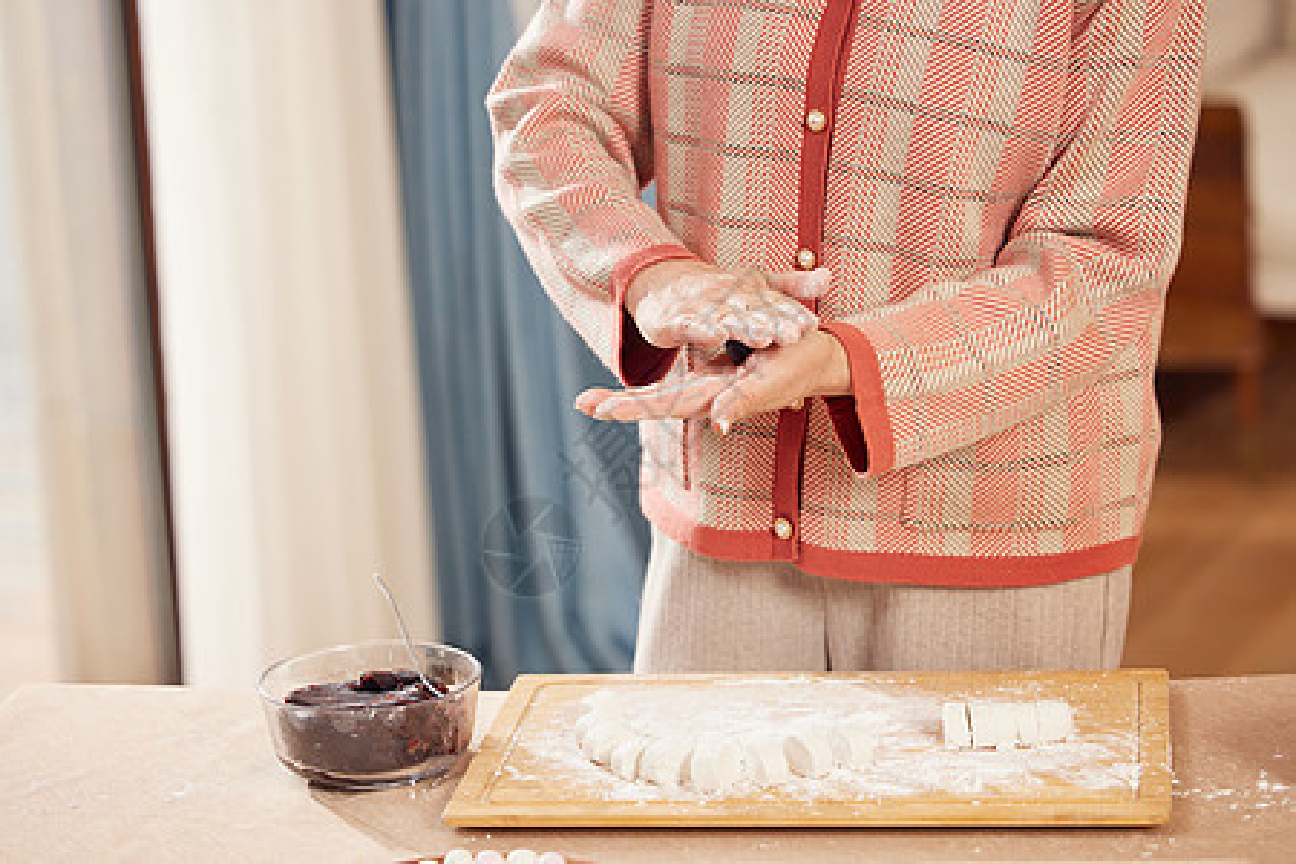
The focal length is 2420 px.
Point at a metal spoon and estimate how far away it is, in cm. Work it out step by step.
Position in the image: (404, 635)
Endpoints: (375, 574), (433, 695)
Span in the image = √((433 - 375)² + (695 - 574)²) = 134 px
True span ≈ 9.3 cm
Distance from the camera = focal length × true span / span in the image = 2420 × 9.3 / 134 = 168.0 cm
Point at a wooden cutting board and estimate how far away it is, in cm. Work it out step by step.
Position in the image: (839, 799)
Endpoints: (470, 764), (1167, 747)
Span in the image = √((1167 - 470)² + (764 - 747)²) = 697 px
True span ≈ 47.0 cm
Distance from the camera = focal length × true span / span in the image = 2420 × 47.0 / 697 = 163.2 cm
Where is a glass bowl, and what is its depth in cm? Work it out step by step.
Position in the image: (372, 712)
Endpoints: (266, 718), (476, 707)
Span in the image = √((476 - 266)² + (718 - 707)²) = 210 px
True span ≈ 14.3 cm
Distance from the camera = focal length × true span / span in the image = 2420 × 14.3 / 210 = 164.8 cm
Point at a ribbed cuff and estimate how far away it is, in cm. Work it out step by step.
Position in the image: (862, 404)
Endpoints: (848, 324), (874, 473)
Span in the image = √((874 - 848)² + (473 - 324)²) = 151 px
True span ≈ 11.0 cm
Distance from the camera = focal length × true span / span in the image = 2420 × 11.0 / 151 = 176.3 cm
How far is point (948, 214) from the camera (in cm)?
184.0
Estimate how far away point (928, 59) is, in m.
1.824
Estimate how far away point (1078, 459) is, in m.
1.875
